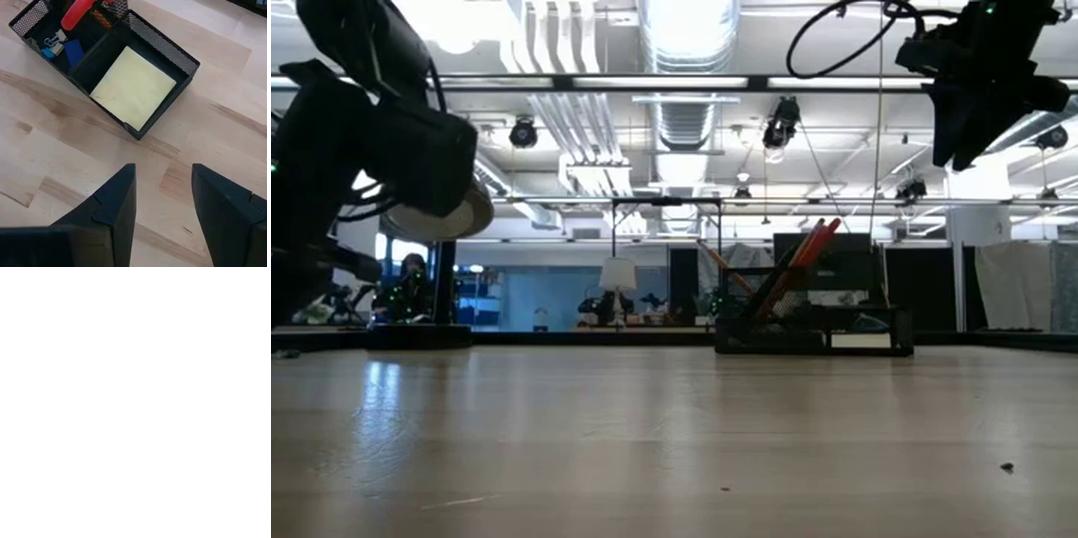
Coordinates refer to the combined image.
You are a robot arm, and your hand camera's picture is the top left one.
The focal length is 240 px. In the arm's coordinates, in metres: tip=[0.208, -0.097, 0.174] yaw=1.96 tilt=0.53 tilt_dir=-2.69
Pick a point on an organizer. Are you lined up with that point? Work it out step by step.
Organizer: pixel (155, 40)
Where the gripper would land: (161, 173)
Offset right in the picture ≈ -0.006 m
Offset up in the picture ≈ 0.156 m
Picture right, in the arm's axes = (cos(yaw), sin(yaw)) = (cos(1.96), sin(1.96)) = (-0.379, 0.925)
Picture up, in the arm's axes = (-sin(yaw), cos(yaw)) = (-0.925, -0.379)
Move = offset right × picture right + offset up × picture up = -0.006 × (-0.379, 0.925) + 0.156 × (-0.925, -0.379) = (-0.142, -0.065) m
Target = tip + move = (0.208, -0.097) + (-0.142, -0.065) = (0.066, -0.162) m
Length of the move = √((-0.142)² + (-0.065)²) = 0.156 m
Lined up (within 0.02 m)? 0.156 ≥ 0.02, so no
